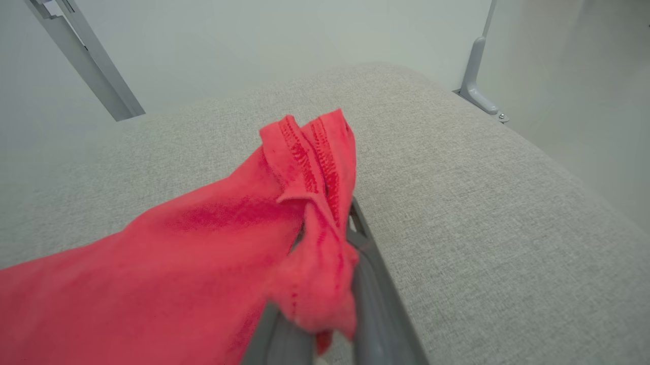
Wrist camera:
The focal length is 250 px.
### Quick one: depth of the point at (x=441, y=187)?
Approx. 8 inches

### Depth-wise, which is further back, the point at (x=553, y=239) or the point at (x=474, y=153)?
The point at (x=474, y=153)

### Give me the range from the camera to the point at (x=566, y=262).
Approx. 6 inches

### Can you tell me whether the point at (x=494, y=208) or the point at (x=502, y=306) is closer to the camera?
The point at (x=502, y=306)

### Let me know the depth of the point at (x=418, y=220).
Approx. 7 inches

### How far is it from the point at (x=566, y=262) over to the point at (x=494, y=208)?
Approx. 2 inches

